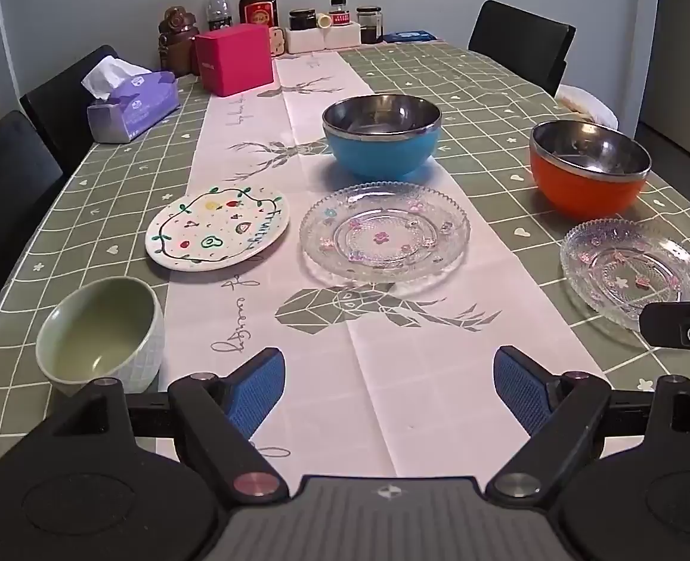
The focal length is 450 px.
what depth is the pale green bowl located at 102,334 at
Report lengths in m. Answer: 0.305 m or so.
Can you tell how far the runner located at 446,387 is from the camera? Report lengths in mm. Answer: 275 mm.
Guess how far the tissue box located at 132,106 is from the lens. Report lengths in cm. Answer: Roughly 63.2 cm.
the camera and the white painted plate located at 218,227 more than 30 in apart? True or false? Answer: False
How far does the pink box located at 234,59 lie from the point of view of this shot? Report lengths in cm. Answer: Depth: 74.2 cm.
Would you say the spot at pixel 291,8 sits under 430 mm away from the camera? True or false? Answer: False
